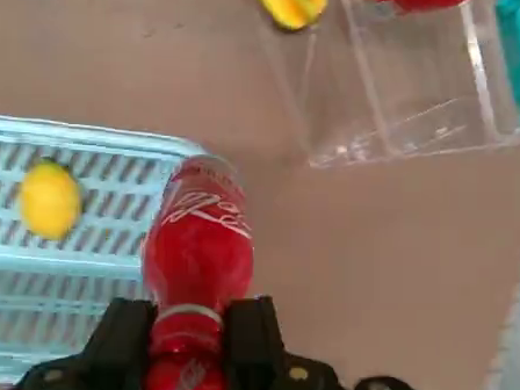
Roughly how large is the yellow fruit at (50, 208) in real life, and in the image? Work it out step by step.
Real span ~ 8.5 cm
Edge pixels: (50, 161), (50, 238)
Span in the image = 238 - 161 = 77 px
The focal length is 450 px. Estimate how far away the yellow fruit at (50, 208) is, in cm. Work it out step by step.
Distance from the camera = focal length * real span / span in the image = 450 * 8.5 / 77 = 49.7 cm
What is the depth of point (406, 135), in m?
0.58
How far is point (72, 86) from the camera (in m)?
0.51
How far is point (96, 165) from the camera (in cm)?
53.6
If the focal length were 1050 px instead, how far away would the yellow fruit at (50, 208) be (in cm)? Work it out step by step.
Distance from the camera = focal length * real span / span in the image = 1050 * 8.5 / 77 = 115.9 cm
